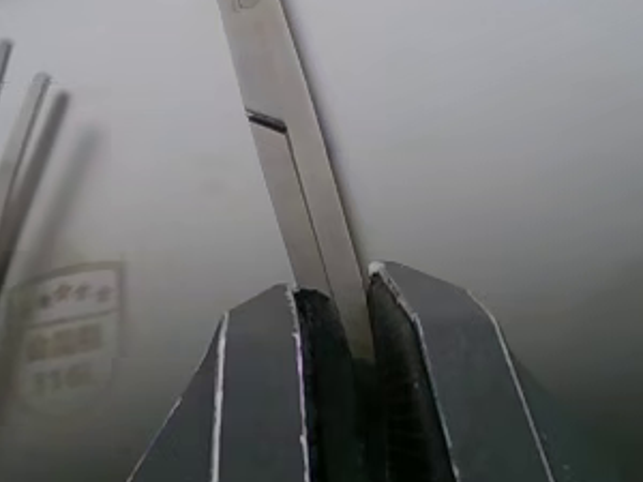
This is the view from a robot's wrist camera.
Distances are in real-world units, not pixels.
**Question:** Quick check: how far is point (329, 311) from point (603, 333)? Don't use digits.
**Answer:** three centimetres

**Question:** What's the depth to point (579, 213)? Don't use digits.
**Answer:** eleven centimetres

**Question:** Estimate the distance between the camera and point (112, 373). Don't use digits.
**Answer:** eleven centimetres

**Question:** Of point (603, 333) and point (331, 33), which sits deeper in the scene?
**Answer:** point (331, 33)

